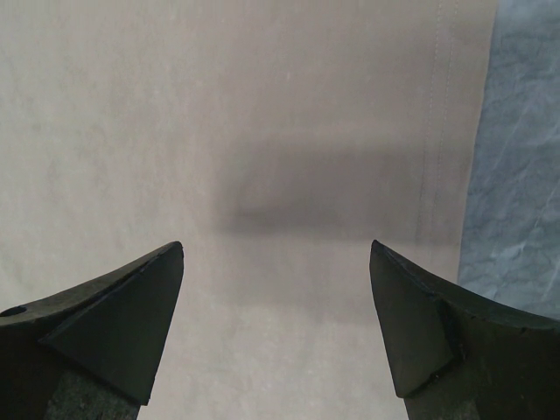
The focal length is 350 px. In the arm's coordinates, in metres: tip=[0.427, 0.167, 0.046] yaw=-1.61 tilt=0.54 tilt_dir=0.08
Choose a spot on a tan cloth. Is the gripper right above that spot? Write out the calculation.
Tan cloth: at (273, 135)
Going straight down, the gripper lands at: (281, 224)
Gap right in the picture: about -0.004 m
Gap up in the picture: about 0.046 m
Picture right, in the arm's axes = (cos(yaw), sin(yaw)) = (cos(-1.61), sin(-1.61)) = (-0.039, -0.999)
Picture up, in the arm's axes = (-sin(yaw), cos(yaw)) = (0.999, -0.039)
Move = gap right * picture right + gap up * picture up = -0.004 * (-0.039, -0.999) + 0.046 * (0.999, -0.039) = (0.046, 0.002) m
New position = tip + move = (0.427, 0.167) + (0.046, 0.002) = (0.473, 0.169) m
Length of the move = sqrt(0.046^2 + 0.002^2) = 0.046 m
Lined up (within 0.02 m)? 0.046 >= 0.02, so no
